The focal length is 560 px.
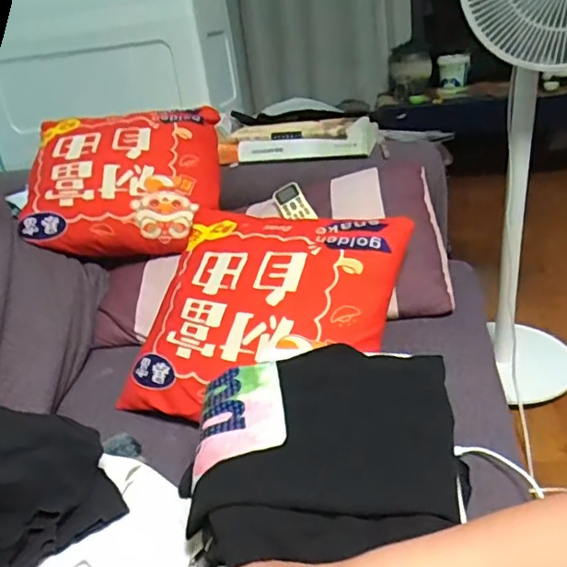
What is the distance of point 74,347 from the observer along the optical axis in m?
0.89

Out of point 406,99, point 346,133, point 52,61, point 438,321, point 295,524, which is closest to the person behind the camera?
point 295,524

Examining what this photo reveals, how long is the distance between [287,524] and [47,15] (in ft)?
3.94

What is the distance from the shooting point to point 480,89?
7.452 feet

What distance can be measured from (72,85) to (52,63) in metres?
0.06

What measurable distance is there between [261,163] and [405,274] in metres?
0.41

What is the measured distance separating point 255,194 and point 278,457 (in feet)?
2.29

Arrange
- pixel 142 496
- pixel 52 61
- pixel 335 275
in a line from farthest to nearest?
pixel 52 61, pixel 335 275, pixel 142 496

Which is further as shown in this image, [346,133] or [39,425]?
[346,133]

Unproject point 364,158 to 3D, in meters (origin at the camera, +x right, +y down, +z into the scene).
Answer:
(0.151, -0.231, 1.044)

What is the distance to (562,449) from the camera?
46.02 inches

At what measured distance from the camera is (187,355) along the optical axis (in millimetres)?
768

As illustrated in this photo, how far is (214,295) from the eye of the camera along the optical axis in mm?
794

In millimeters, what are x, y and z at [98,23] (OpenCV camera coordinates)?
(-399, -559, 1213)

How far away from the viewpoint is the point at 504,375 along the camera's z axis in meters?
1.40

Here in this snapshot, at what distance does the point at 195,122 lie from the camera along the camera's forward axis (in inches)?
41.32

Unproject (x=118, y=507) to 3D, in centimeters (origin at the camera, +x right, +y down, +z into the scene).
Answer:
(-17.1, 23.2, 58.4)

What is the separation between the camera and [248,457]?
51.5 cm

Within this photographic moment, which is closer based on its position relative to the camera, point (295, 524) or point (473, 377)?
point (295, 524)

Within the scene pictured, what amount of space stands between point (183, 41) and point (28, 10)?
1.165 ft

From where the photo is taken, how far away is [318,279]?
2.473 ft

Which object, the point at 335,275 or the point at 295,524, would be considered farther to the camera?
the point at 335,275

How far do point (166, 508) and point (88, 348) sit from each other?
392 mm
